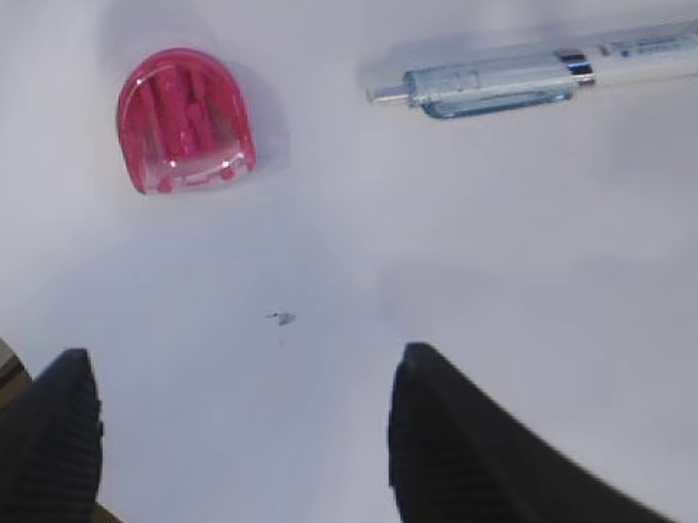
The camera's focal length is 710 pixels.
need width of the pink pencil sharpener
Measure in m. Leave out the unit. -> 0.036
